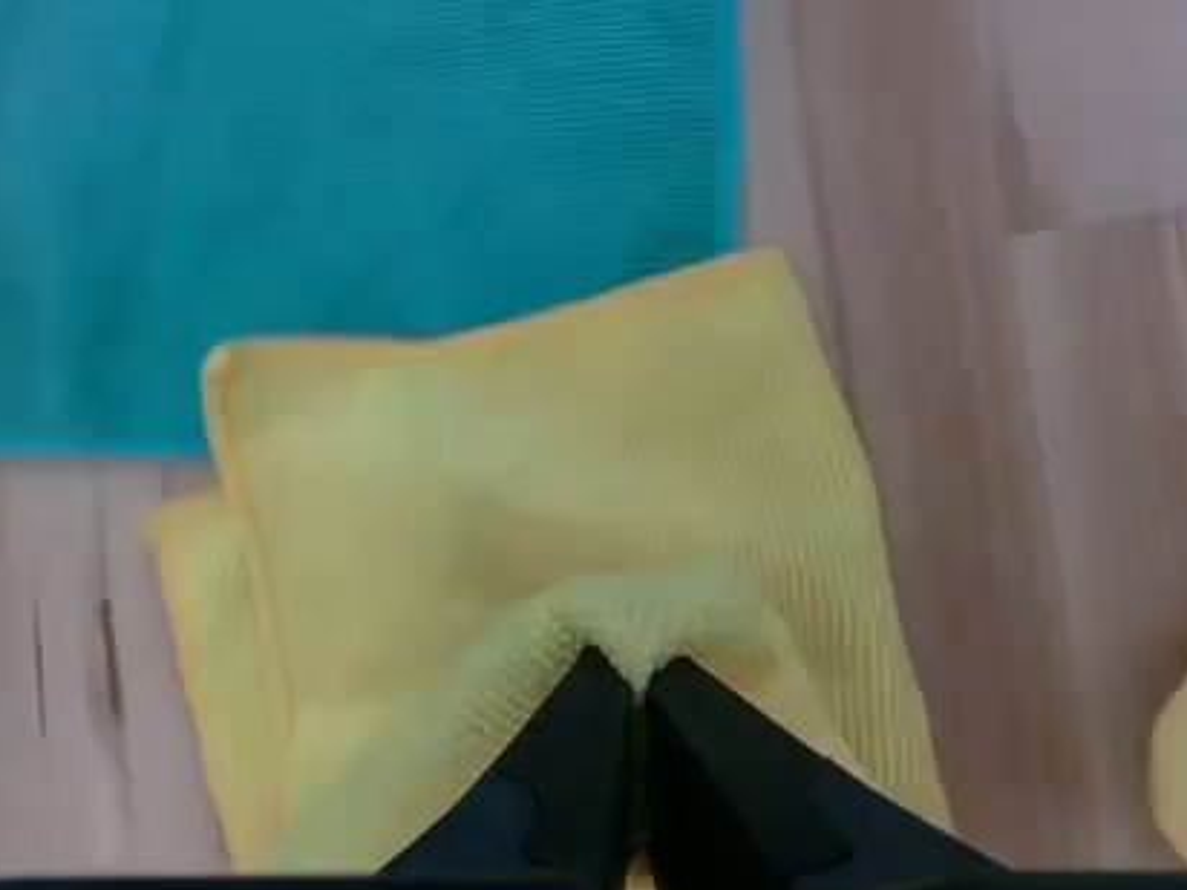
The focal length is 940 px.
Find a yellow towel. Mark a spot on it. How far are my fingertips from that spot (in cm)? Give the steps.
Where the fingertips would meet: at (625, 692), depth: about 11.0 cm
Yellow towel: at (551, 485), depth: about 18.8 cm
Forward = object depth - fingertip depth = 18.8 - 11.0 = 7.8 cm
Right of the fingertips: about -0.8 cm
Down from the fingertips: about -2.8 cm
Straight-line distance = sqrt(forward^2 + right^2 + down^2) = sqrt(7.8^2 + (-0.8)^2 + (-2.8)^2) = 8.3 cm
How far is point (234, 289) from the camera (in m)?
0.221
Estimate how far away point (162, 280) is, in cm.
22.6
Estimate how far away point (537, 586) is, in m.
0.188
